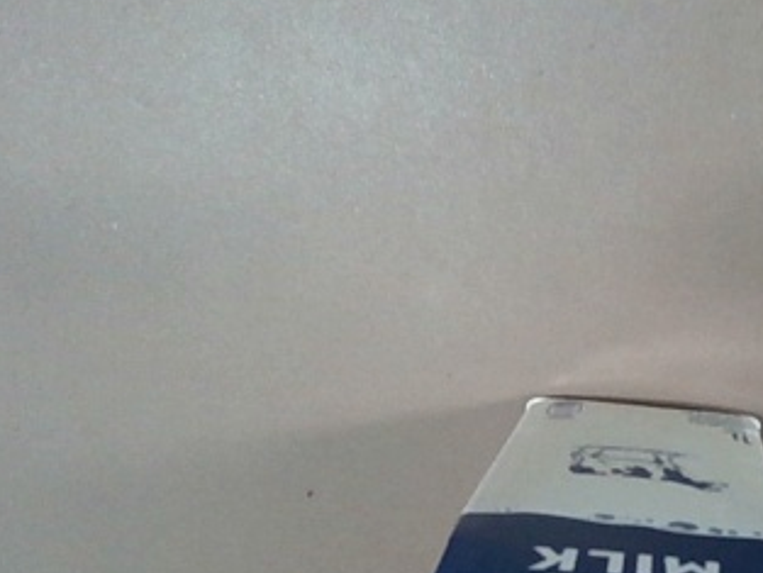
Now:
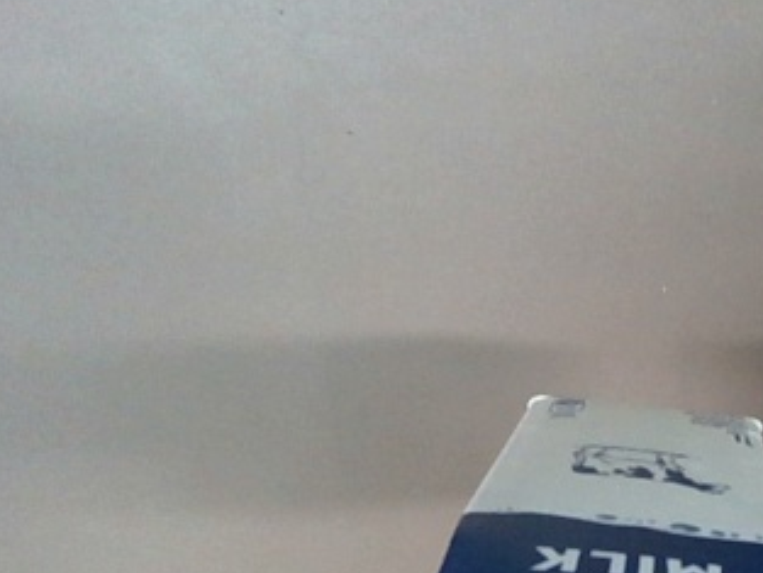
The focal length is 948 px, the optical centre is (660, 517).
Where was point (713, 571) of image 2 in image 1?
moved
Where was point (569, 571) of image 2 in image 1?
moved
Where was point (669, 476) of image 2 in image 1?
moved
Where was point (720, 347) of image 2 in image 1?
out of view
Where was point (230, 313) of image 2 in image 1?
out of view
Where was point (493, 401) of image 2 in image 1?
out of view
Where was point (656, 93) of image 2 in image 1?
out of view
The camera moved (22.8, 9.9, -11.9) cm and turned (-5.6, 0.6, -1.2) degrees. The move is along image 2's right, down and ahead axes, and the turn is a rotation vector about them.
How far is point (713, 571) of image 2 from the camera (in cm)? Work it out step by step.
In image 1: it moved, so can't triangulate
Estimated depth ≈ 16.7 cm
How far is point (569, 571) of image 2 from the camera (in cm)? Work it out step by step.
In image 1: it moved, so can't triangulate
Estimated depth ≈ 16.2 cm
